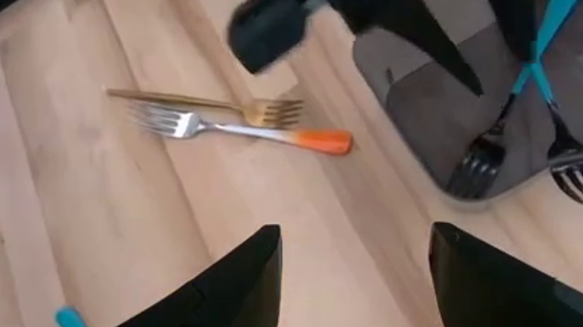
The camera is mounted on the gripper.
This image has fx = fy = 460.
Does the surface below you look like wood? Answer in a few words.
Yes, it looks like wood.
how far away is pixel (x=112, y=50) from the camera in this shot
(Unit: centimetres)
48.0
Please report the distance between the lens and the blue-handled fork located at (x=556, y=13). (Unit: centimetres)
32.2
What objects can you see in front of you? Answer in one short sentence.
I see a gold fork, a silver fork with an orange-ended handle, a grey tray holding black forks with teal handles, a teal item at the lower left edge, and a black device at the top.
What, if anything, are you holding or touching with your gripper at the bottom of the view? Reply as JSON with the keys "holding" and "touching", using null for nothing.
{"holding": null, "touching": null}
